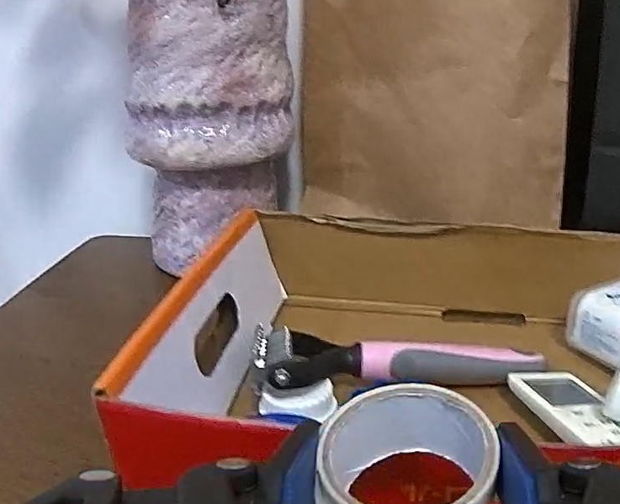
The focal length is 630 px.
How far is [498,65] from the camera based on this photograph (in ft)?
1.391

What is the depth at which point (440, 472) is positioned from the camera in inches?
7.95

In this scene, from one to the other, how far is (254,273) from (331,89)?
167mm

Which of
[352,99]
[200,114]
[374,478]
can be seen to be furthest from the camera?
[352,99]

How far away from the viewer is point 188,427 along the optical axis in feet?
0.708

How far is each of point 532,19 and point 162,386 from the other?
1.146ft

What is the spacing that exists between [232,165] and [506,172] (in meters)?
0.198

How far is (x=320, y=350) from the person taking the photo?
13.25 inches

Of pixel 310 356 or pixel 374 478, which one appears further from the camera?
pixel 310 356

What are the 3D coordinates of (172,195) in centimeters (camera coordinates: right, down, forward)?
(-10.6, -4.3, 47.3)

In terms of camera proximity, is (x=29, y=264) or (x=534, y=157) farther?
(x=29, y=264)

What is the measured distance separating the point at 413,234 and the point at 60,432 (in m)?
0.252

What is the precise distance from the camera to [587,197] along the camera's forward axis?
15.59 inches

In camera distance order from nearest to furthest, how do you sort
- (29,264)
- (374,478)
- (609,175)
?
(374,478)
(609,175)
(29,264)

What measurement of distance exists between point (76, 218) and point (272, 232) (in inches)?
12.11

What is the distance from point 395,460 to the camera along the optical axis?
0.204 m

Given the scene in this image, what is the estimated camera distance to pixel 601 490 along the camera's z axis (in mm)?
86

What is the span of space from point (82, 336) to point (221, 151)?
16.1cm

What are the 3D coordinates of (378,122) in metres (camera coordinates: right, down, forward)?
(0.050, -0.098, 0.465)

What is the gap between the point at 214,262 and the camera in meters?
0.348

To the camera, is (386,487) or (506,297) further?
(506,297)

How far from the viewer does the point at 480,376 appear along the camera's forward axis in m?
0.328

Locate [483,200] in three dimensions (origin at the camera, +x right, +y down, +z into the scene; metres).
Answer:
(0.127, -0.039, 0.449)
